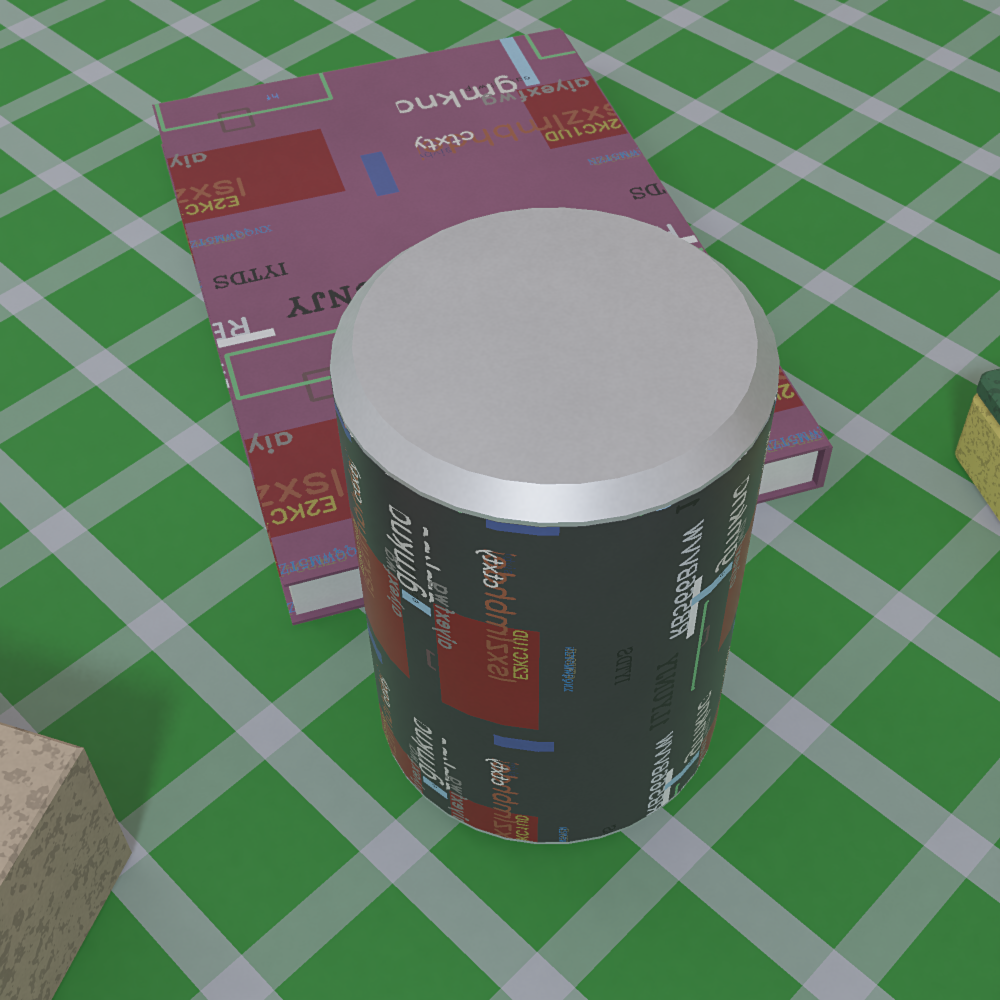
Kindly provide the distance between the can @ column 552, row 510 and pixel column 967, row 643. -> Approx. 15.3 cm
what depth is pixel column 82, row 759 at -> Approx. 26.0 cm
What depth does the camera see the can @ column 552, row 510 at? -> Approx. 21.0 cm
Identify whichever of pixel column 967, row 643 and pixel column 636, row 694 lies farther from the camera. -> Pixel column 967, row 643
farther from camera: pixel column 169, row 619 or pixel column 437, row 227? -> Pixel column 437, row 227
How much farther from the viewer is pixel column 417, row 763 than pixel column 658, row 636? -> Approx. 4.6 cm
